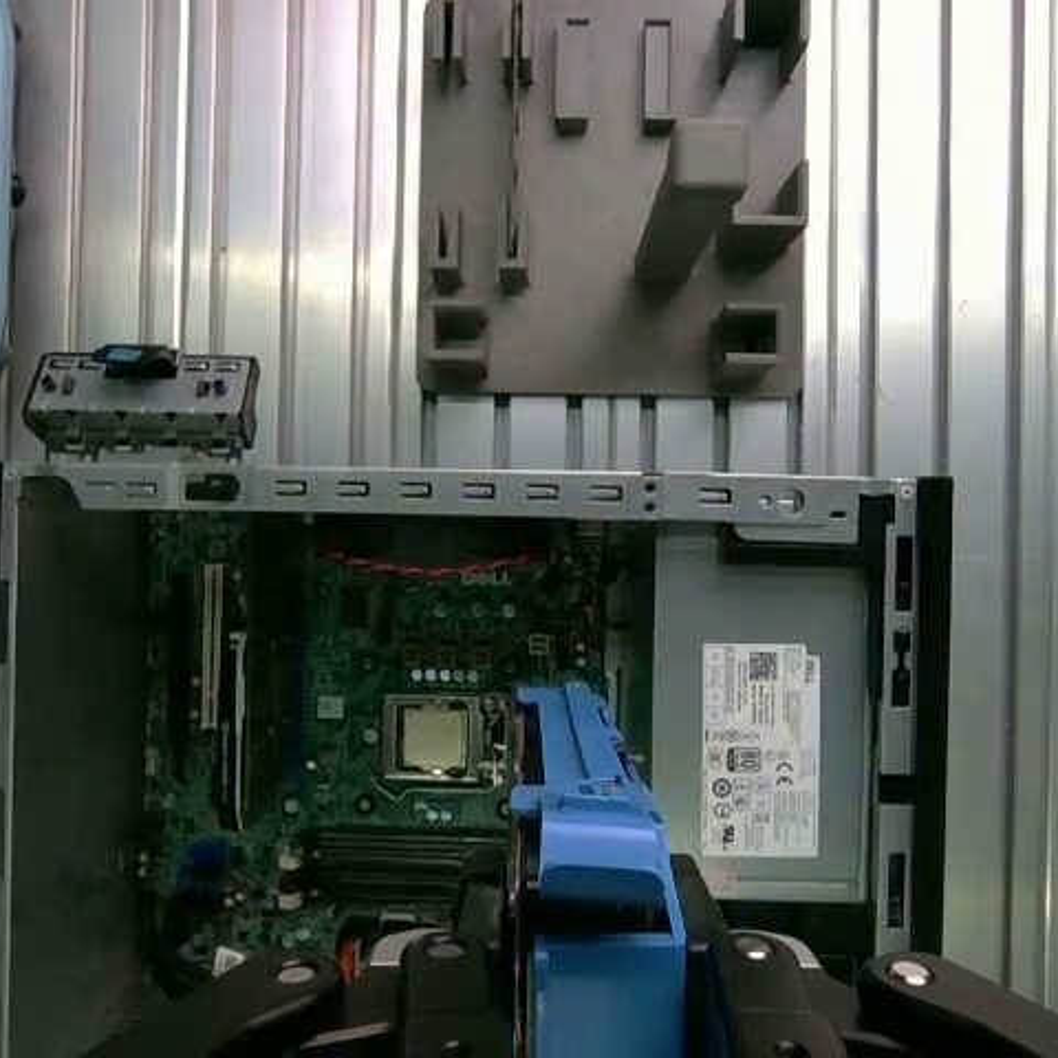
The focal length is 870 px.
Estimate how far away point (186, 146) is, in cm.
47.9
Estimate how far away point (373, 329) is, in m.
0.476
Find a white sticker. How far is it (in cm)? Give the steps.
Position in the image: (761, 750)
Edge pixels: (760, 644), (760, 856)
Size in pixels = 856 − 644 = 212 px
Physical size ≈ 7.7 cm
Distance from the camera = focal length × physical size / size in pixels = 870 × 7.7 / 212 = 31.6 cm
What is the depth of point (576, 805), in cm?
13.2
